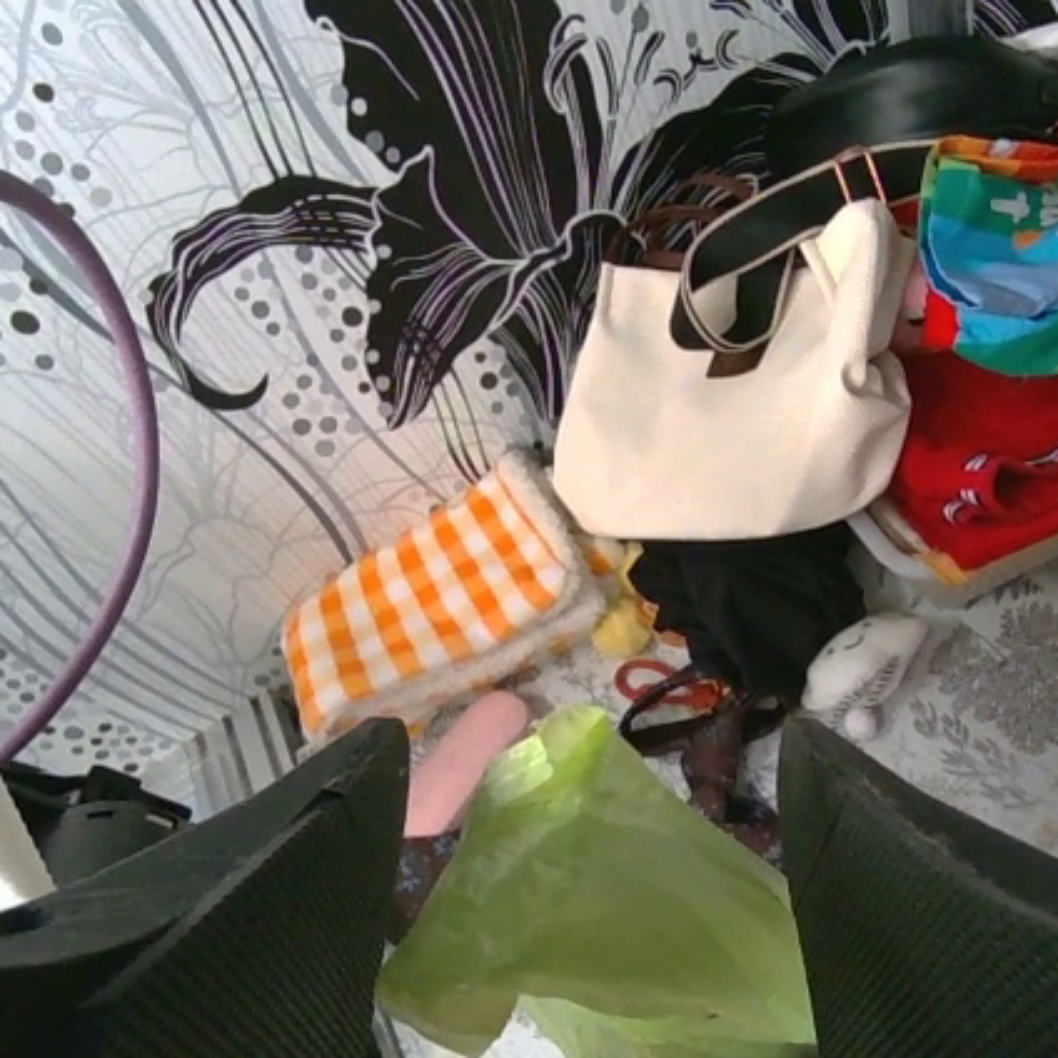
Input: how long the orange-red striped cloth at [490, 587] is, in cm? Return JSON.
Output: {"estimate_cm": 24.3}
Input: Nearer to camera: the orange-red striped cloth at [490, 587], or the trash bag at [595, 904]? Return JSON.
Output: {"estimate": "trash bag"}
